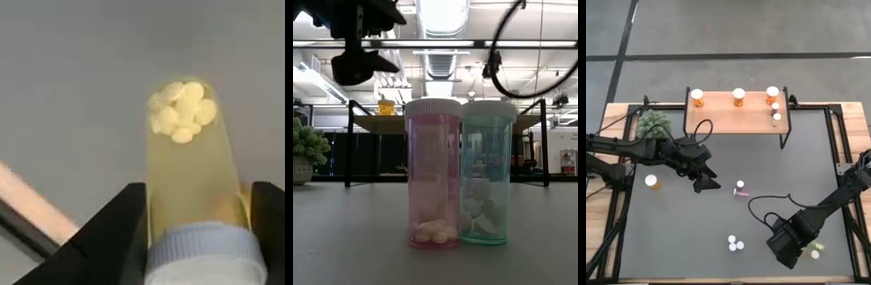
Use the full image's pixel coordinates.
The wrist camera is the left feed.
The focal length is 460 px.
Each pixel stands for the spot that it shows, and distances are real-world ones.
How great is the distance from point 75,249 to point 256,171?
120 mm

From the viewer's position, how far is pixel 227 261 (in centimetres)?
8.7

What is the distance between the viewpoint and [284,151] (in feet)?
0.56

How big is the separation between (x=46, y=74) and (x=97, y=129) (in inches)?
1.13

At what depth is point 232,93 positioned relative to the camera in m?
0.16

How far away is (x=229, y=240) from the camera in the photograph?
0.09 metres

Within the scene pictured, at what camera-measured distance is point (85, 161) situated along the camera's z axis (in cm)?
19.0

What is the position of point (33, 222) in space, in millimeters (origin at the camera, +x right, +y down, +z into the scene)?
(-51, 37, 217)

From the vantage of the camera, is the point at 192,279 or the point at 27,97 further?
the point at 27,97

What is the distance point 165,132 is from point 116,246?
60mm

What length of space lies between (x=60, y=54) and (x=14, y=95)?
27mm

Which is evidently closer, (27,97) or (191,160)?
(191,160)

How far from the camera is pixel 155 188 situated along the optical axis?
0.372 feet

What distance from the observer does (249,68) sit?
0.501 ft

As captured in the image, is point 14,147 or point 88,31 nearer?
point 88,31

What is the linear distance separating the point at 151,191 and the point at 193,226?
0.03m

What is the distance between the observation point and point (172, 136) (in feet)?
0.42

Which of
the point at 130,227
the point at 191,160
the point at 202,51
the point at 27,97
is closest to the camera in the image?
the point at 130,227

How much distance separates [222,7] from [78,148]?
3.17 inches

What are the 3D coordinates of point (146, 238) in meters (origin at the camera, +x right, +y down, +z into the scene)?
(0.001, 0.018, 0.087)

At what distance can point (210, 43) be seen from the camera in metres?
0.15

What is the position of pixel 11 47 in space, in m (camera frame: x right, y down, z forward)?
(-0.045, -0.033, 0.162)

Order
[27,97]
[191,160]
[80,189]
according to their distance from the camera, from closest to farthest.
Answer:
1. [191,160]
2. [27,97]
3. [80,189]
